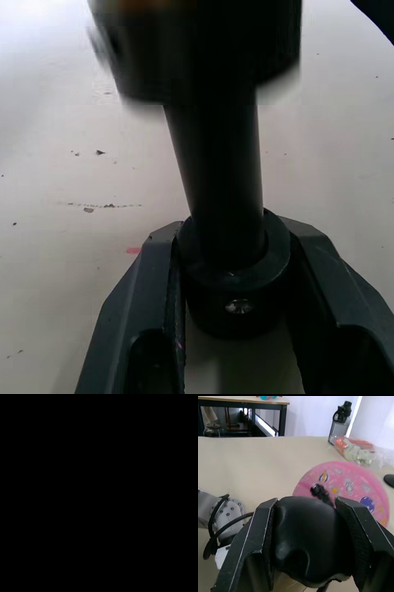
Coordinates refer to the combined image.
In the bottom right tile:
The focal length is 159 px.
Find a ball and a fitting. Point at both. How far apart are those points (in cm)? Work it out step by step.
Ball: pixel (347, 487), depth ≈ 24.9 cm
Fitting: pixel (318, 491), depth ≈ 22.9 cm
Difference across the image ≈ 4.8 cm
Depth difference = 24.9 − 22.9 = 2.0 cm
Distance = √(difference across the image² + depth difference²) = √(4.8² + 2.0²) = 5.2 cm
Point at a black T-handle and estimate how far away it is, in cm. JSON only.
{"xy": [307, 537], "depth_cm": 6.8}
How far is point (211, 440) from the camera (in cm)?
70.9
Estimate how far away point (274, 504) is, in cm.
8.5
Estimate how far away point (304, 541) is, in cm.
6.7
